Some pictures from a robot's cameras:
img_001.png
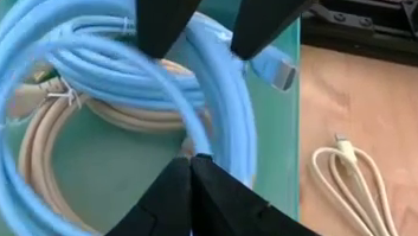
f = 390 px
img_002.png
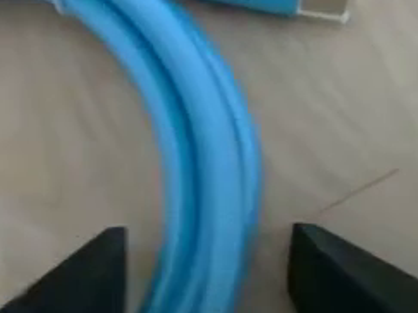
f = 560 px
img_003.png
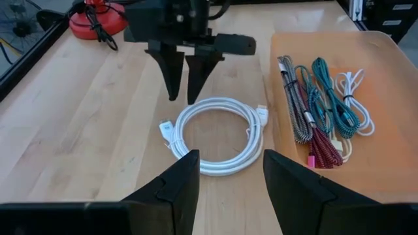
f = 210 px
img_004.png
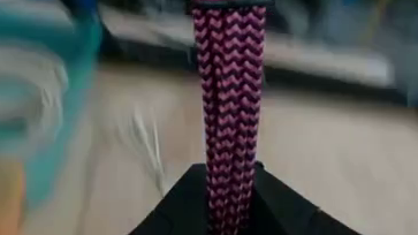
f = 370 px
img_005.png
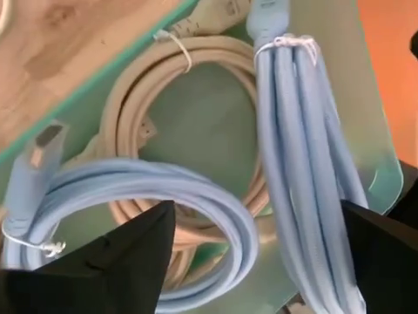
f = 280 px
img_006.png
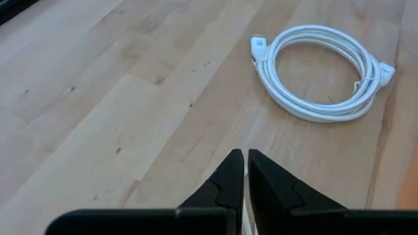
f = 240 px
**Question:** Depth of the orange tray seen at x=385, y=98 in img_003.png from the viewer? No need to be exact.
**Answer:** About 13 in.

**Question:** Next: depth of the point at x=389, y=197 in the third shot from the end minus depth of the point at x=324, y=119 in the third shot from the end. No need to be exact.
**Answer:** About -4 in.

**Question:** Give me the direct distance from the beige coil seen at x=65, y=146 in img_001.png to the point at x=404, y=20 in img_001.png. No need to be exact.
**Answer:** About 12 in.

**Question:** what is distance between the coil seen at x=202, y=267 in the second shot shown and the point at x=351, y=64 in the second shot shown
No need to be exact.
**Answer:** About 2 in.

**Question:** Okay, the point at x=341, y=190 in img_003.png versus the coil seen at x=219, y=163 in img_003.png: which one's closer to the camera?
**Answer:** The point at x=341, y=190 in img_003.png.

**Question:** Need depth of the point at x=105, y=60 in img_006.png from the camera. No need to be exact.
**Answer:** About 12 in.

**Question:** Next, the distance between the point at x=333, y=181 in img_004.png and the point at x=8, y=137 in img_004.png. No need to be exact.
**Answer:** About 14 in.

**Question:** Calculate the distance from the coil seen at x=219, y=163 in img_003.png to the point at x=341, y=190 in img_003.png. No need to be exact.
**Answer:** About 9 in.

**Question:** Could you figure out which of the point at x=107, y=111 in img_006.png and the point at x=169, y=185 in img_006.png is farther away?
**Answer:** The point at x=107, y=111 in img_006.png.

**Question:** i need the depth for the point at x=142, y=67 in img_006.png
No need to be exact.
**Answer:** About 12 in.

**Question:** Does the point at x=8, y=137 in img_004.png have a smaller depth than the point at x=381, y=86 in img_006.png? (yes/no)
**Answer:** No.

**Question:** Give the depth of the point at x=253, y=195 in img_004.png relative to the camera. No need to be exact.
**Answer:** About 3 in.

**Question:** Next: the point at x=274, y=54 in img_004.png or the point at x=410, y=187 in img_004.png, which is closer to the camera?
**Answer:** The point at x=410, y=187 in img_004.png.

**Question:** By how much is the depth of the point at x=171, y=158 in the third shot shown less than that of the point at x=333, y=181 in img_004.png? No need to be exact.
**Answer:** 5 in.

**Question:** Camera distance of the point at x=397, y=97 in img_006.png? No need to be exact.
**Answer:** About 10 in.

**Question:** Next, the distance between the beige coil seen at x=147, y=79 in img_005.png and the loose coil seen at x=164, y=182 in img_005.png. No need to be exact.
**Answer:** About 2 in.

